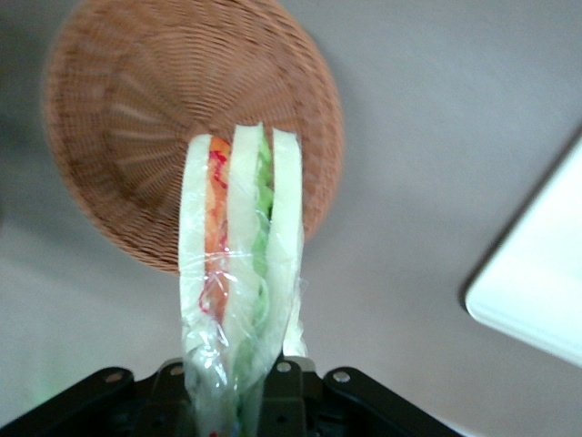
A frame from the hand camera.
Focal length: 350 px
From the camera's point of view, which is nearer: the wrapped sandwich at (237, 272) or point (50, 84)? wrapped sandwich at (237, 272)
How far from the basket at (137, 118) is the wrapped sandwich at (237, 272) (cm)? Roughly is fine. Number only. 32
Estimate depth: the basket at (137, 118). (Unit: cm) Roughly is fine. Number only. 38
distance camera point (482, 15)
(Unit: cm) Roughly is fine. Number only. 32
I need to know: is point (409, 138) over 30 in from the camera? No.
